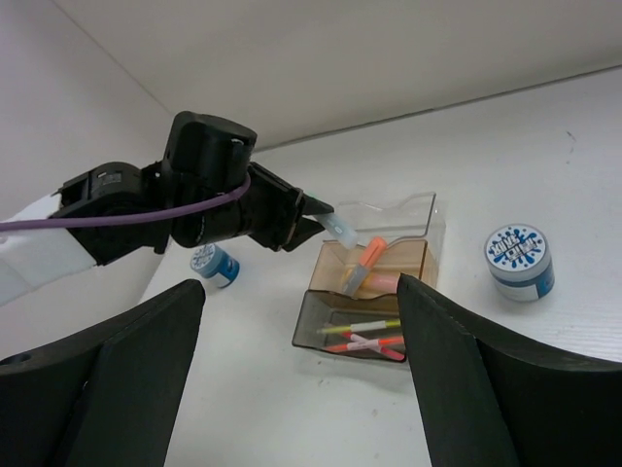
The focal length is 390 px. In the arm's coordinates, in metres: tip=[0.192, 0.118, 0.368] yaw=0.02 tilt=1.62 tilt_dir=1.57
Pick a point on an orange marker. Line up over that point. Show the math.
Orange marker: at (367, 261)
Spot straight below the gripper: (494, 466)
Error right in the picture ~ -0.079 m
Error up in the picture ~ 0.247 m
Picture right, in the arm's axes = (cos(yaw), sin(yaw)) = (cos(0.02), sin(0.02)) = (1.000, 0.020)
Picture up, in the arm's axes = (-sin(yaw), cos(yaw)) = (-0.020, 1.000)
Move = error right * picture right + error up * picture up = -0.079 * (1.000, 0.020) + 0.247 * (-0.020, 1.000) = (-0.084, 0.245) m
New position = tip + move = (0.192, 0.118) + (-0.084, 0.245) = (0.108, 0.363) m
Distance to move = sqrt((-0.084)**2 + 0.245**2) = 0.259 m
Lined up to begin with (within 0.02 m)? 0.259 >= 0.02, so no
